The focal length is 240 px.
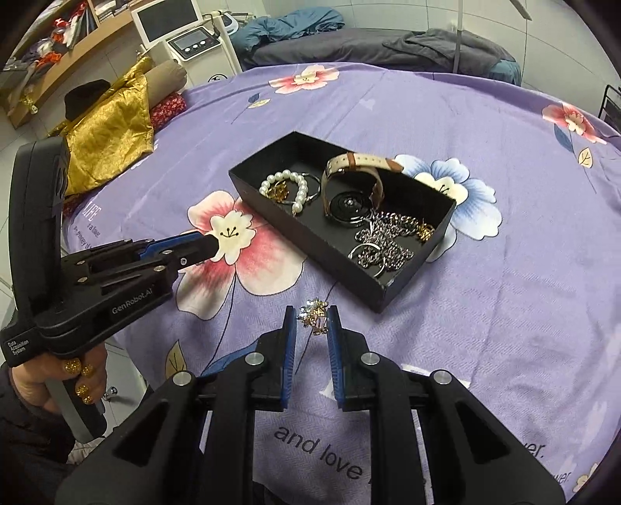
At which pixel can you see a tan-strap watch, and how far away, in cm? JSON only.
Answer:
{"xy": [352, 182], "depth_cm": 22.4}

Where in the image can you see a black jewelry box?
[271,221]

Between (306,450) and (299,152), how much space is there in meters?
0.290

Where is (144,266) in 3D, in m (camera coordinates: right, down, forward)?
(-0.095, 0.009, 0.115)

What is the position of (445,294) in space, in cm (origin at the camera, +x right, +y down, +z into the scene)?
(9.7, 3.1, 14.9)

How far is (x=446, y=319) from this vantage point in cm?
13.9

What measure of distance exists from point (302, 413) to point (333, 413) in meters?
0.020

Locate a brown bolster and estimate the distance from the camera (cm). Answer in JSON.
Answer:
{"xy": [167, 77], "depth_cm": 42.1}

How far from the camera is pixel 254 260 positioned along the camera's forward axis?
20.9cm

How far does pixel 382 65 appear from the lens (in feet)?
2.053

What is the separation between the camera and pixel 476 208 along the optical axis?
0.597 feet

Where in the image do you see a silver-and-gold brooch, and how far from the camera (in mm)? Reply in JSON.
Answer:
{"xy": [314, 312], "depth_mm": 125}

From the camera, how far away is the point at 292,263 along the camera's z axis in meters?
0.200

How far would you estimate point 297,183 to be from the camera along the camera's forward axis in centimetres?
25.7

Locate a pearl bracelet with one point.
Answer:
[287, 186]

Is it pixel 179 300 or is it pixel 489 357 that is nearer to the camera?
pixel 489 357

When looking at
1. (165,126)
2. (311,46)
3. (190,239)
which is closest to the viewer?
(190,239)

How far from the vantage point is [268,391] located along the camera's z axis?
66mm

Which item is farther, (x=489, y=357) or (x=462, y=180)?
(x=462, y=180)

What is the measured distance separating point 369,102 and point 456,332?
1.204ft

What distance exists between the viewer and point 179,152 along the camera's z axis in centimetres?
37.7

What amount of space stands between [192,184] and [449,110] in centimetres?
41.0

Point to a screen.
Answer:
[174,26]
